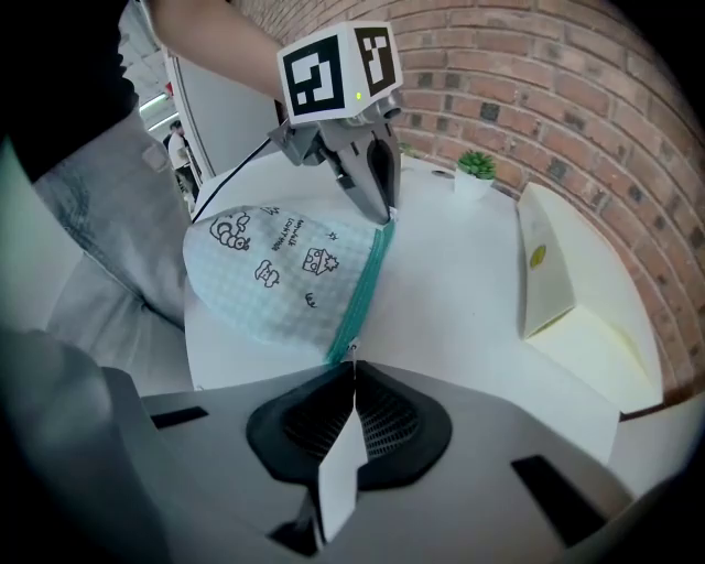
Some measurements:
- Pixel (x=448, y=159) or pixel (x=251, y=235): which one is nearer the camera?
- pixel (x=251, y=235)
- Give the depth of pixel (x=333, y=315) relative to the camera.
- roughly 124mm
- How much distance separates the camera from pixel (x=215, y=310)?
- roughly 113mm
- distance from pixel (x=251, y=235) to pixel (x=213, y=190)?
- roughly 501mm
